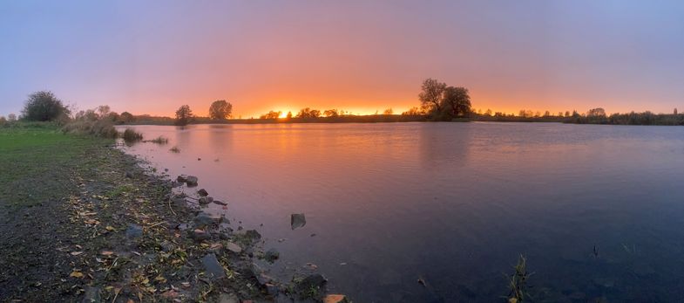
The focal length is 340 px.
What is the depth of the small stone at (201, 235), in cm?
653.9
